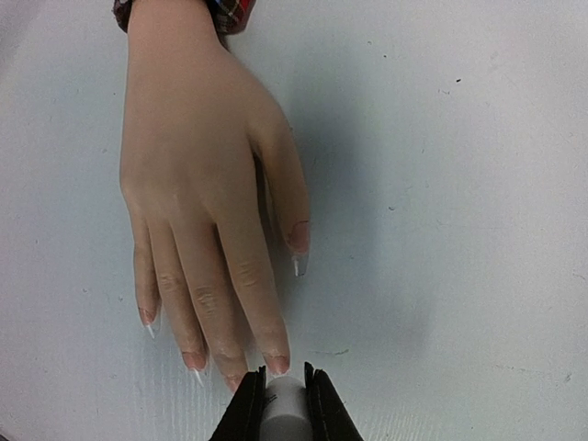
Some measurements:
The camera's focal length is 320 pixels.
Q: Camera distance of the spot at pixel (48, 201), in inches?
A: 7 inches
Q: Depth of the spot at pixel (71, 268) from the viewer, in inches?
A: 6 inches
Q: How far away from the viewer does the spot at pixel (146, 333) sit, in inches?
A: 6 inches
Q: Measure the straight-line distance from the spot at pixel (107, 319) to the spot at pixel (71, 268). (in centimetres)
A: 4 centimetres
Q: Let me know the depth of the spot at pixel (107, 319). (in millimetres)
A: 152 millimetres
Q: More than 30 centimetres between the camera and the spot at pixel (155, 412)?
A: no
